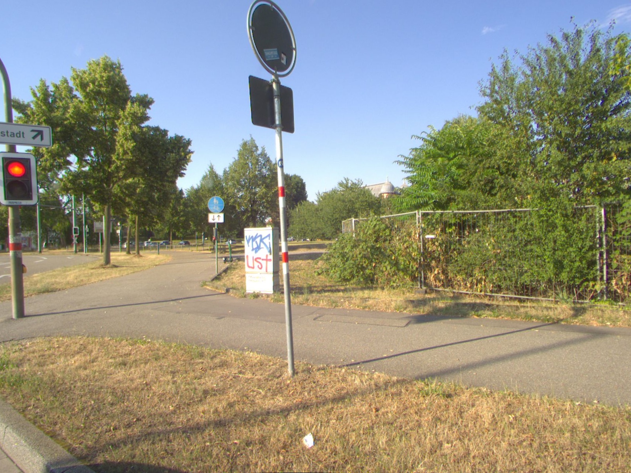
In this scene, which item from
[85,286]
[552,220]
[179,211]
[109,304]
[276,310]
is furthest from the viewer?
[179,211]

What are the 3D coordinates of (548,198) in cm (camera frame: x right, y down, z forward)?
(473, -74, 817)

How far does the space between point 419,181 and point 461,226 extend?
6.89 ft

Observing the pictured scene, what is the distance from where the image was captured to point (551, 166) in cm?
789

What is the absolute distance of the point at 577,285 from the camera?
7.74 meters

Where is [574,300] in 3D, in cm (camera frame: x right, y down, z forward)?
(496, 119, 771)

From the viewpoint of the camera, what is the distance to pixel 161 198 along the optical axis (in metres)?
28.8

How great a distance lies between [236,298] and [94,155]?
1305cm

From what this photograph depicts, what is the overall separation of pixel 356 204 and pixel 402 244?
166ft

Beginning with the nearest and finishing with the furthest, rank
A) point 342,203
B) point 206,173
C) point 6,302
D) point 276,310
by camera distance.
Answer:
point 276,310, point 6,302, point 206,173, point 342,203

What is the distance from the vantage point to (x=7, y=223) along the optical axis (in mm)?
53486

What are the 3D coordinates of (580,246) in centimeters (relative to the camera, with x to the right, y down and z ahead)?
(505, 18, 767)

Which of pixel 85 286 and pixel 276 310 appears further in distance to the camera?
pixel 85 286

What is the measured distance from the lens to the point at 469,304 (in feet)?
24.0

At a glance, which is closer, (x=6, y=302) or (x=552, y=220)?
(x=552, y=220)

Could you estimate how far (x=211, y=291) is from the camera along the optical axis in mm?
9993

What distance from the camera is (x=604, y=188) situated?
25.1ft

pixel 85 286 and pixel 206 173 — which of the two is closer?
pixel 85 286

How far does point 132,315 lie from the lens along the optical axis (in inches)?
285

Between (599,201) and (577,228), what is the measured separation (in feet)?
1.93

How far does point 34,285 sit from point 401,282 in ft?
37.8

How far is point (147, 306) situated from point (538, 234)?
8364 mm

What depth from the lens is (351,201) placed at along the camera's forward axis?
200 ft
